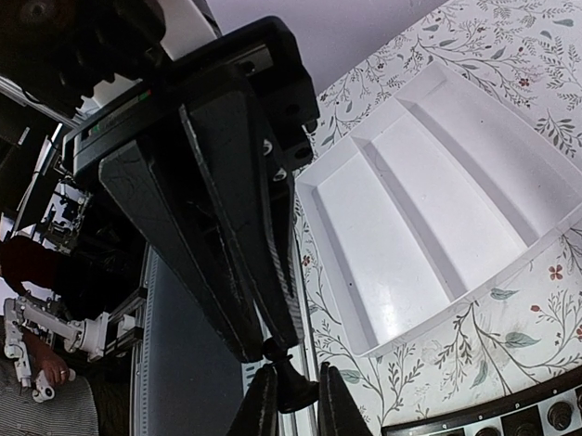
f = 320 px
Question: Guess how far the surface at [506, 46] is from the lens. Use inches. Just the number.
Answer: 12.3

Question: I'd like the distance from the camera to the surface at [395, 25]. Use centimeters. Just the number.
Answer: 51.2

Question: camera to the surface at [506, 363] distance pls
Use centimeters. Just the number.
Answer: 20.3

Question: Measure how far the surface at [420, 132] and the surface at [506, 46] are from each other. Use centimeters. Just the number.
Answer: 18.2

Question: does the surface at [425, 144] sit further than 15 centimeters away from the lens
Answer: yes

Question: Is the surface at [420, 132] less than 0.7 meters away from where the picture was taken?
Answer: yes

